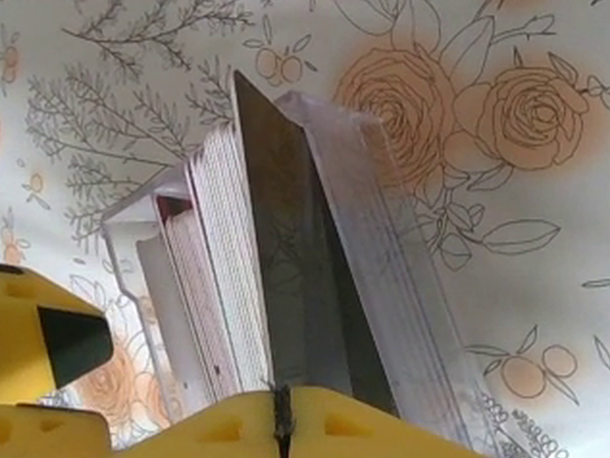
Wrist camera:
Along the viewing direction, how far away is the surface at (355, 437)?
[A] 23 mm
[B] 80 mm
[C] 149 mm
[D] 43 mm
B
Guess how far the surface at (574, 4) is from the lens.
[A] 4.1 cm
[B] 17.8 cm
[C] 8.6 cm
B
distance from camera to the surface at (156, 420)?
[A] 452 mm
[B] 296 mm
B
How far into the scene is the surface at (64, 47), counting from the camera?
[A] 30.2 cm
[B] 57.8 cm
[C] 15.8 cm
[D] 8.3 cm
A
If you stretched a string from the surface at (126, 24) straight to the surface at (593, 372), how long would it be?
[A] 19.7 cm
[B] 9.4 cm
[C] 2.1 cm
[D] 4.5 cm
A
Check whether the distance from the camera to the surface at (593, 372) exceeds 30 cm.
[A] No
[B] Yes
A
